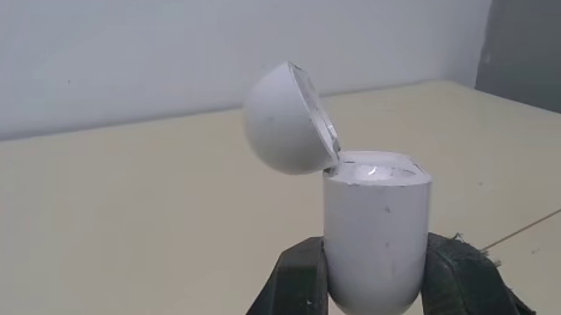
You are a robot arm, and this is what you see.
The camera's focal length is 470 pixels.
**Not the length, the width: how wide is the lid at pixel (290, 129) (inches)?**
0.6

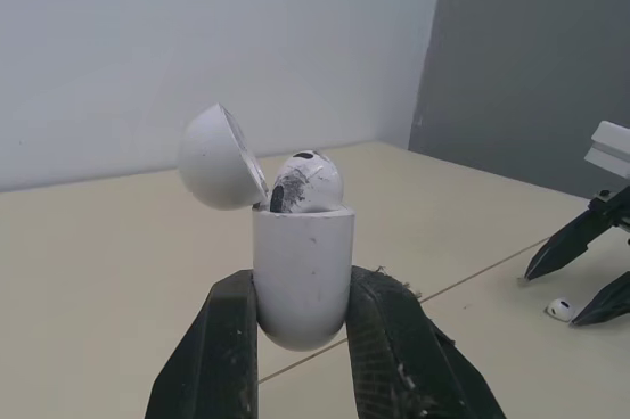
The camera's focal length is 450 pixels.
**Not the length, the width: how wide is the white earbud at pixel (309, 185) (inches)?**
0.5

